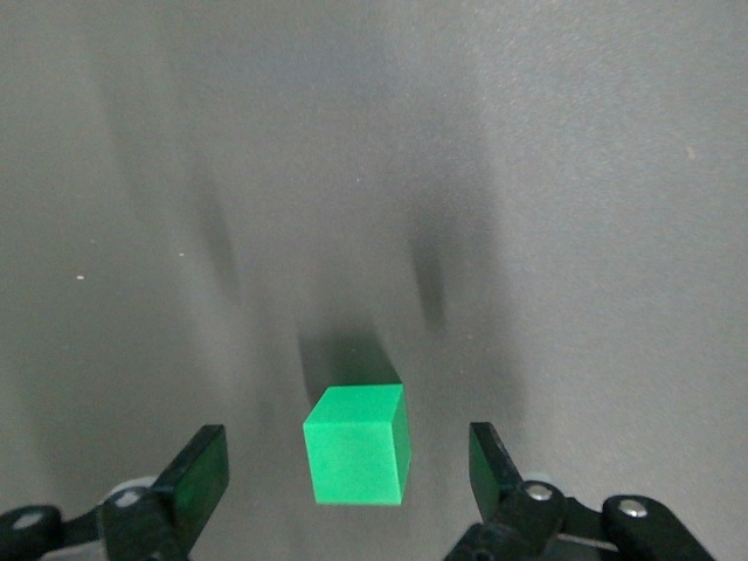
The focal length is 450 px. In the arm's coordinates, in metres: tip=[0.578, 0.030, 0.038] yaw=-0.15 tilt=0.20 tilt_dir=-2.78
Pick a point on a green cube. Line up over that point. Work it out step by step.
Green cube: at (357, 444)
Where the gripper would land: (354, 445)
Offset right in the image ≈ 0.001 m
Offset up in the image ≈ 0.000 m
Image right, in the arm's axes = (cos(yaw), sin(yaw)) = (cos(-0.15), sin(-0.15)) = (0.989, -0.149)
Image up, in the arm's axes = (-sin(yaw), cos(yaw)) = (0.149, 0.989)
Move = offset right * image right + offset up * image up = 0.001 * (0.989, -0.149) + 0.000 * (0.149, 0.989) = (0.001, 0.000) m
Target = tip + move = (0.578, 0.030) + (0.001, 0.000) = (0.579, 0.030) m
Length of the move = sqrt(0.001^2 + 0.000^2) = 0.001 m
Lined up before moving (within 0.02 m)? 0.001 < 0.02, so yes
